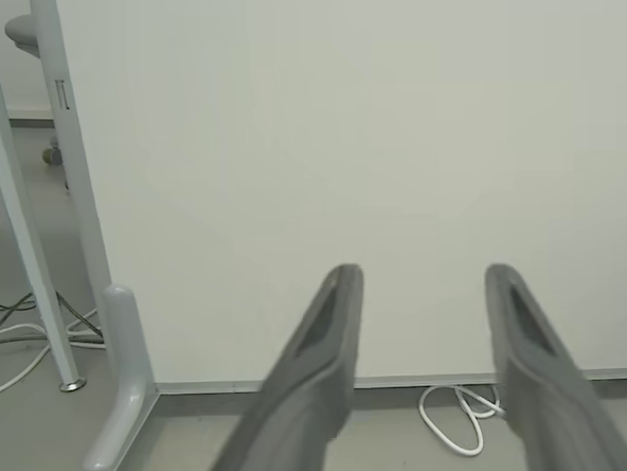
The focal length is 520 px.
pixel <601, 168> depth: 0.624 meters
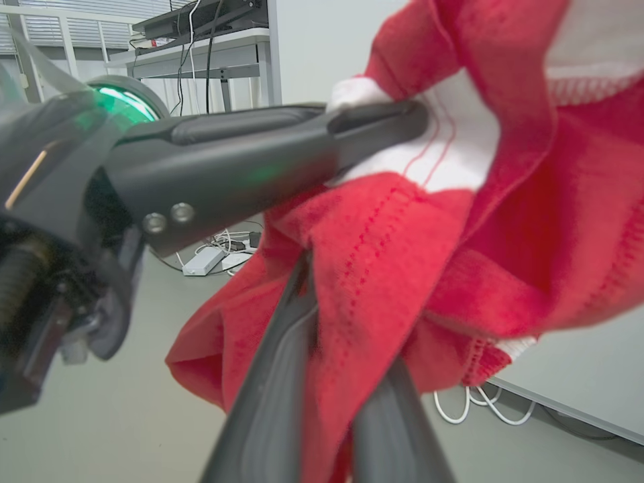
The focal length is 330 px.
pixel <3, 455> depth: 0.619 meters
